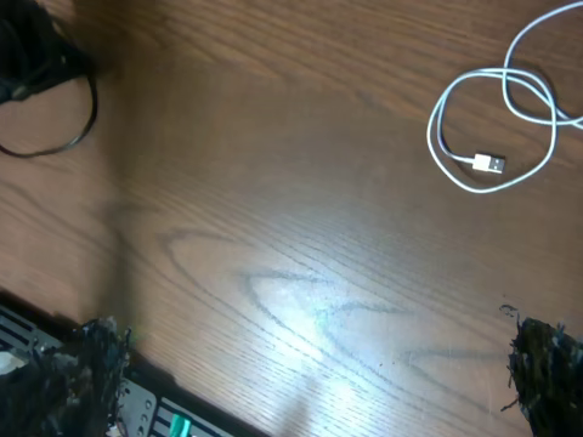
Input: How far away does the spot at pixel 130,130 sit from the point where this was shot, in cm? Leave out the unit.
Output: 48.2
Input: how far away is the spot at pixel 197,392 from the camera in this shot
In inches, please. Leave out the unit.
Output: 18.9
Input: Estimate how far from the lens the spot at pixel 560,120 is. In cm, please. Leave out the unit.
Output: 33.5
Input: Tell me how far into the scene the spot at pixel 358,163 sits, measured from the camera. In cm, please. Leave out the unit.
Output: 39.6
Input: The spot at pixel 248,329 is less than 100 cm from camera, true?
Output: yes
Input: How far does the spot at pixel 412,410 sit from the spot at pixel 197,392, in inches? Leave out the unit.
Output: 9.9
